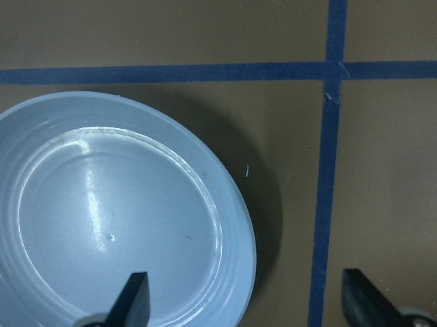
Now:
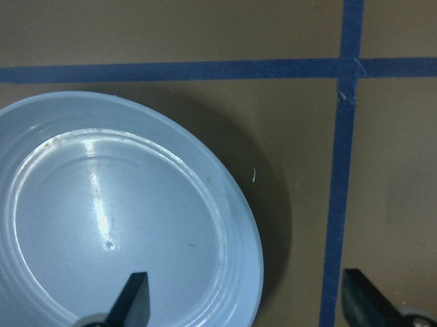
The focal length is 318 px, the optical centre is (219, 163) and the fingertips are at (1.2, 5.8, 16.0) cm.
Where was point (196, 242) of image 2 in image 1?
[193, 234]
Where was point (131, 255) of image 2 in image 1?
[130, 248]
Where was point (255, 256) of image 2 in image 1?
[249, 246]
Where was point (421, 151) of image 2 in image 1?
[401, 147]
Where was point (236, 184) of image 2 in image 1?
[231, 179]
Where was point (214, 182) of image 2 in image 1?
[210, 176]
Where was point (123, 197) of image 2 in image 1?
[123, 192]
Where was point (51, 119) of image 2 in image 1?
[56, 118]
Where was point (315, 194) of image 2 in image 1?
[304, 187]
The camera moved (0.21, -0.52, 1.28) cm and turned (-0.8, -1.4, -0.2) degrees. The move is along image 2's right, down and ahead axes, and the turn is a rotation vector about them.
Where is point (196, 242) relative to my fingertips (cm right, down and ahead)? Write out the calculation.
Match in image 1: (193, 234)
Lens distortion: small
With the camera's turn undone = (193, 234) rotated by (0.8, 1.4, 0.2) degrees = (201, 229)
Shift in y = 229 - 242 = -13 px
Pixels from centre = 229 - 163 = 66 px
Depth = (focal length × move down - pixels from centre × move ahead) / shift = (318 × (-0.52) - 66 × 1.28) / (-13) = (-165.36 - 84.48) / (-13) = -249.84 / (-13) = 19.2 cm
Right of the camera = (x - centre x) × depth / focal length = (196 - 219) × 19.2 / 318 = -1.4 cm
Down from the camera = (y - centre y) × depth / focal length = (242 - 163) × 19.2 / 318 = 4.8 cm
From the fingertips = (right, down, depth) - fingertips = (-1.4, 4.8, 19.2) - (1.2, 5.8, 16.0) = (-2.6, -1.0, 3.2) cm
Between the fingers? no
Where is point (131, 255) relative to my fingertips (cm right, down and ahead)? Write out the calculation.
Match in image 1: (130, 248)
Lens distortion: small
With the camera's turn undone = (130, 248) rotated by (0.8, 1.4, 0.2) degrees = (138, 242)
Shift in y = 242 - 255 = -13 px
Pixels from centre = 242 - 163 = 79 px
Depth = (focal length × move down - pixels from centre × move ahead) / shift = (318 × (-0.52) - 79 × 1.28) / (-13) = (-165.36 - 101.12) / (-13) = -266.48 / (-13) = 20.5 cm
Right of the camera = (x - centre x) × depth / focal length = (131 - 219) × 20.5 / 318 = -5.7 cm
Down from the camera = (y - centre y) × depth / focal length = (255 - 163) × 20.5 / 318 = 5.9 cm
From the fingertips = (right, down, depth) - fingertips = (-5.7, 5.9, 20.5) - (1.2, 5.8, 16.0) = (-6.9, 0.1, 4.5) cm
Between the fingers? no
